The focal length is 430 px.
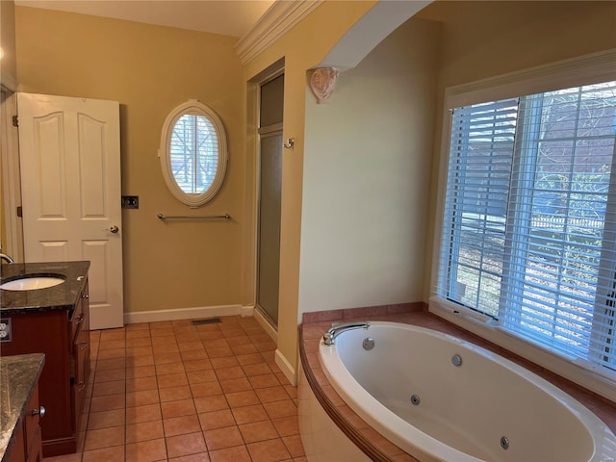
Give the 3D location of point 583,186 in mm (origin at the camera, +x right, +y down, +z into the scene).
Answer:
(1300, -211, 2043)

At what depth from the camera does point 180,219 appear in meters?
3.98

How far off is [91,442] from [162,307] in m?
1.84

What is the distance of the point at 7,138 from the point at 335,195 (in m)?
2.58

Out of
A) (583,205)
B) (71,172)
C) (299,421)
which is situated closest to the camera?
(583,205)

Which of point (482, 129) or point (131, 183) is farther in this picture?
point (131, 183)

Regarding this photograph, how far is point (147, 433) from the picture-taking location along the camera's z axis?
236 cm

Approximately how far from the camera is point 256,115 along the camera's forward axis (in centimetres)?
402

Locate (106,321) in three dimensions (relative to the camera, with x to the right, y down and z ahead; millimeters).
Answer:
(-1755, 792, 3771)

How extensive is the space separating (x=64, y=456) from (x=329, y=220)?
189 cm

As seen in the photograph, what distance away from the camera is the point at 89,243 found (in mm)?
3637

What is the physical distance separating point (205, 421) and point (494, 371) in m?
1.62

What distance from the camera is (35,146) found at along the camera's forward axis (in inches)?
133

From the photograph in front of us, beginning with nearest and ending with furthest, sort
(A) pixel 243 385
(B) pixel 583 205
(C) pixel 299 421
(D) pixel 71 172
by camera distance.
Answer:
(B) pixel 583 205, (C) pixel 299 421, (A) pixel 243 385, (D) pixel 71 172

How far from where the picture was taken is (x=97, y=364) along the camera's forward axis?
3125 millimetres

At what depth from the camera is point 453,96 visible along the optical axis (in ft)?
9.17

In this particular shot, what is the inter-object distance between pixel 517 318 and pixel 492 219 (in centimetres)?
57

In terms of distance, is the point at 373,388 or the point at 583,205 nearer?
the point at 583,205

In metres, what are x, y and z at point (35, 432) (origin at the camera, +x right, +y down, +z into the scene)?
(-0.83, 0.62, 1.33)

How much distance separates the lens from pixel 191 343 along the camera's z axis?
357 cm

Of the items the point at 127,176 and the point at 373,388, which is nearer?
the point at 373,388

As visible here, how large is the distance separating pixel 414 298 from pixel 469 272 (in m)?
0.52

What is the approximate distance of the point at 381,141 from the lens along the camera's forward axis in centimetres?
285
